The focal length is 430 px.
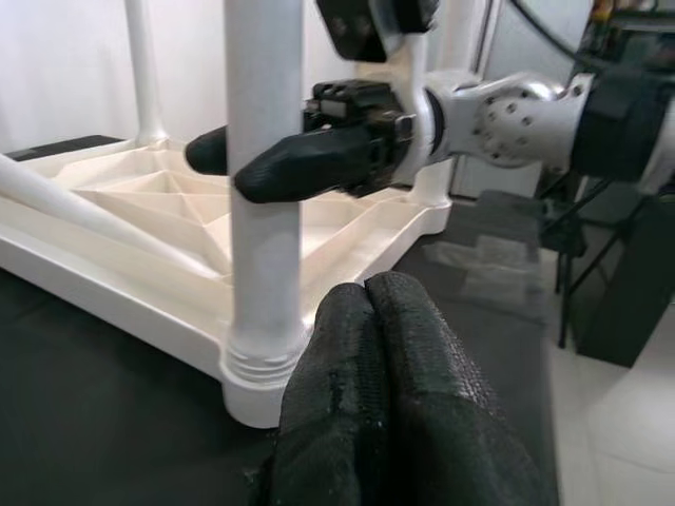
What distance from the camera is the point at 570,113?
256mm

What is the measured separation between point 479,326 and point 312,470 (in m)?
0.354

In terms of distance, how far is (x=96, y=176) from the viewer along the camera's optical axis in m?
0.576

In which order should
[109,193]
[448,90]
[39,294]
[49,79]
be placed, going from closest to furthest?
[448,90] < [39,294] < [109,193] < [49,79]

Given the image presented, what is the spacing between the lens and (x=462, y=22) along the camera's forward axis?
449 millimetres

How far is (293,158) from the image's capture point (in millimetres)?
210

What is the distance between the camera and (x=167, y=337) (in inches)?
12.16

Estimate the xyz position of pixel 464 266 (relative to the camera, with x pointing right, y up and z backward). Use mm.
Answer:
(139, -18, -482)

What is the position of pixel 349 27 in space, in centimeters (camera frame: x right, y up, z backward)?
(0.6, 12.0, -23.3)

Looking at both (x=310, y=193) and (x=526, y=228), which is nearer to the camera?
(x=310, y=193)

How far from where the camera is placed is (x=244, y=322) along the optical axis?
0.258 metres

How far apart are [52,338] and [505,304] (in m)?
0.389

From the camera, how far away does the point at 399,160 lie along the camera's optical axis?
252mm

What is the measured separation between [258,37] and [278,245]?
103 mm

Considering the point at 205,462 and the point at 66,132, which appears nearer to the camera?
the point at 205,462

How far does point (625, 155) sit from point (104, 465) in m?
0.343

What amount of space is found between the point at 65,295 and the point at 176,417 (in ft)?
0.559

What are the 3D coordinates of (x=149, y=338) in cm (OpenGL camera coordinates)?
(-14.1, -6.6, -32.0)

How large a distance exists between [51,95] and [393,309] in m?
0.890

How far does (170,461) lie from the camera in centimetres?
24.4

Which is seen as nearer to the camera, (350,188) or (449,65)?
(350,188)

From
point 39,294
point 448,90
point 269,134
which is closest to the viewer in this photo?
point 269,134

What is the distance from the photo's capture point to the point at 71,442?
0.818 ft
